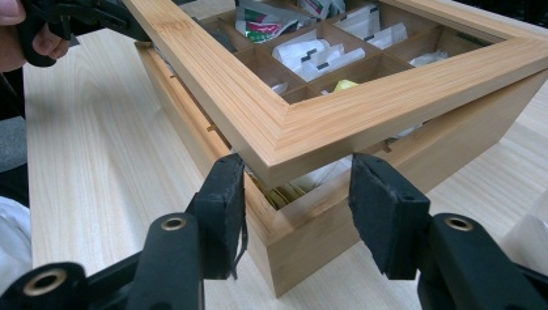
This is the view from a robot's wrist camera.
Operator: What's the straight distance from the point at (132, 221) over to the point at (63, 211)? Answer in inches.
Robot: around 2.4in
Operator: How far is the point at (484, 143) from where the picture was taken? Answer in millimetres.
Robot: around 218mm
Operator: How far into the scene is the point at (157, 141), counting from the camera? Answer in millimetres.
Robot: around 270mm
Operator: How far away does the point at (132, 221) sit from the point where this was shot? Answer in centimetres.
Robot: around 21.3cm
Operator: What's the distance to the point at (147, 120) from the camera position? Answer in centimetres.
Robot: around 29.2cm
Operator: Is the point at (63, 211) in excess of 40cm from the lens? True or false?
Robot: false
